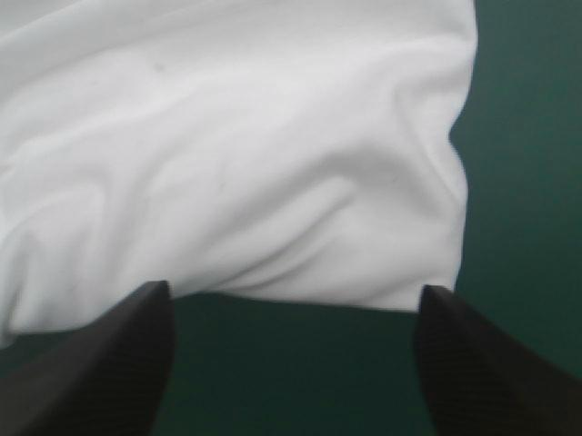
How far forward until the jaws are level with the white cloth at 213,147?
8.4 cm ahead.
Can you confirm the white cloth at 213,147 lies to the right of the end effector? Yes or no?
No
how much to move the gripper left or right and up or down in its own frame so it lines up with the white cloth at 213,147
Shift 3.5 cm left and 2.5 cm up.
